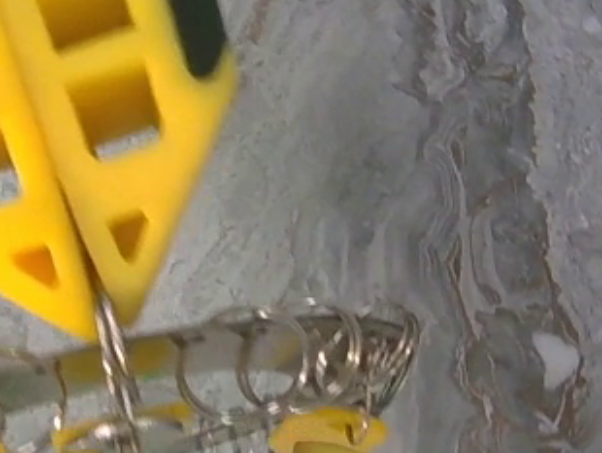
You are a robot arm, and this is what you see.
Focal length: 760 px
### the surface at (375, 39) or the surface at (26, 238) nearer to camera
The surface at (26, 238).

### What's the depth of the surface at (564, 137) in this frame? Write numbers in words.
Thirty-six centimetres.

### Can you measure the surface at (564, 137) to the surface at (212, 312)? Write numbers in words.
Eighteen centimetres.

